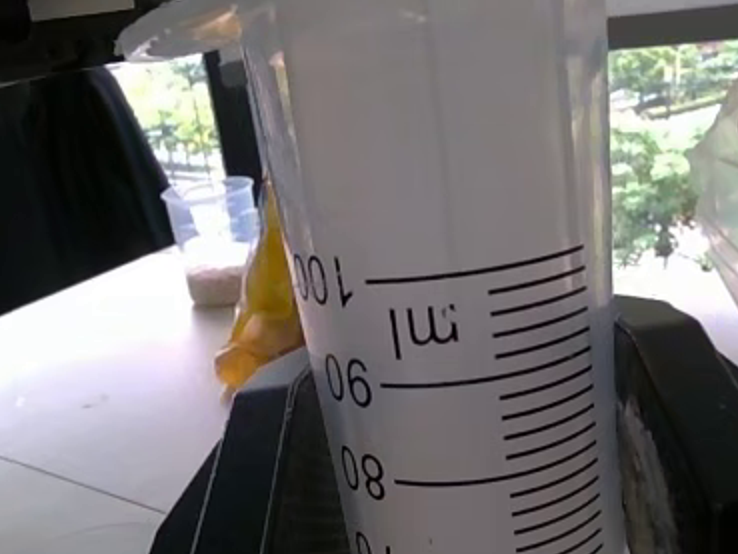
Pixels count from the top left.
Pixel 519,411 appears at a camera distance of 3 in.
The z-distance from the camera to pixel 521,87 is 3 in.
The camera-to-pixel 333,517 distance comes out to 3 in.
